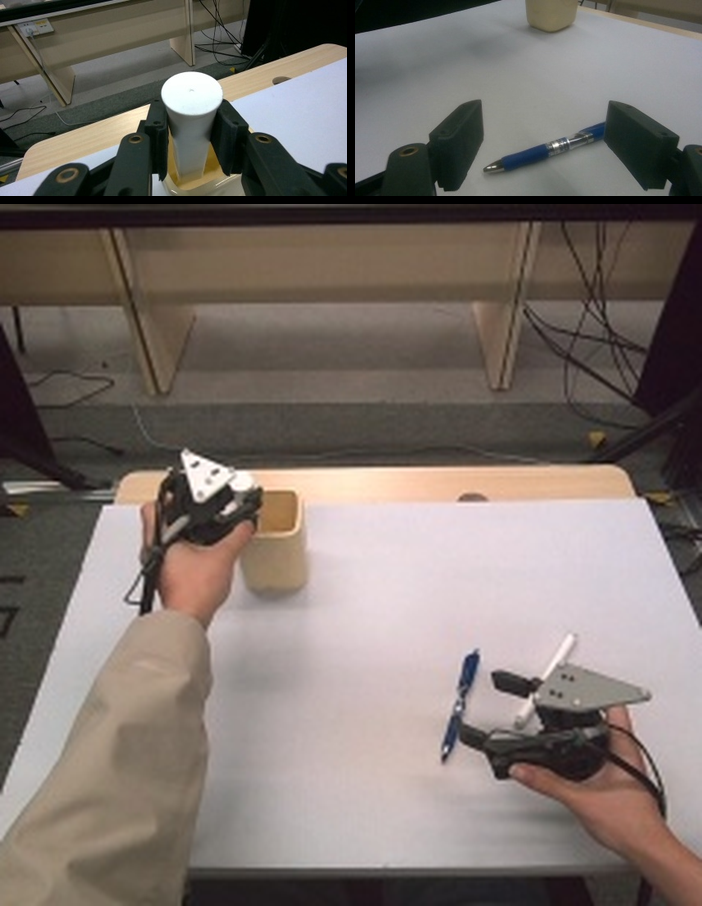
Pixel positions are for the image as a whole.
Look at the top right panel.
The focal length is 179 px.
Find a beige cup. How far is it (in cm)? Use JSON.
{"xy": [552, 14], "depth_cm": 32.3}
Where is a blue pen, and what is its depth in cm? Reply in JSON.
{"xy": [539, 153], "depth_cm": 14.9}
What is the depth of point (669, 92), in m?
0.211
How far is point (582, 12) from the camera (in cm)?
43.8
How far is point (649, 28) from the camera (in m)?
0.351
